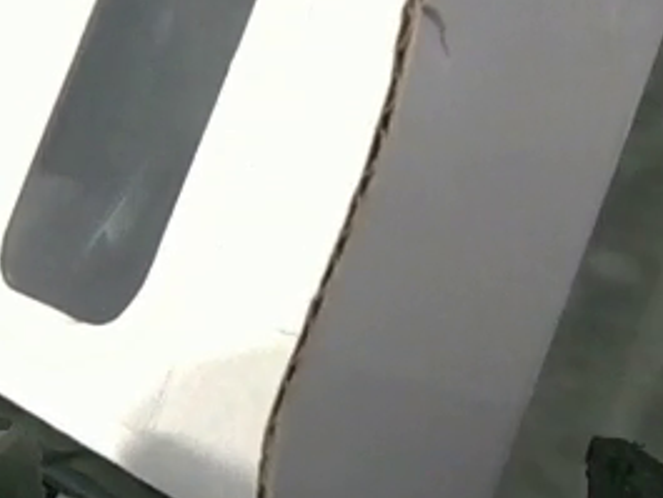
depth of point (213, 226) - 16.2 cm
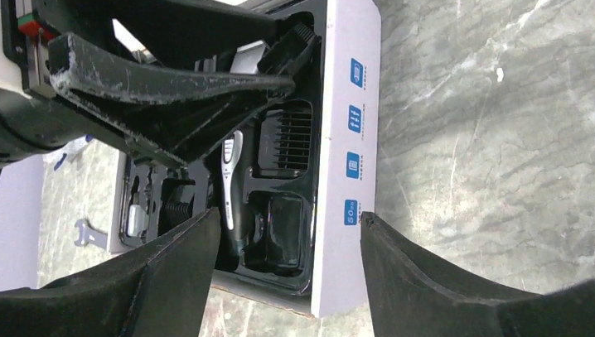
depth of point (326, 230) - 19.9 cm
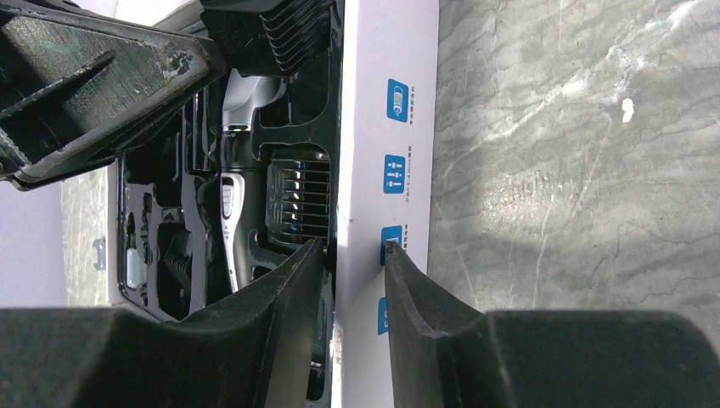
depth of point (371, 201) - 14.0 cm
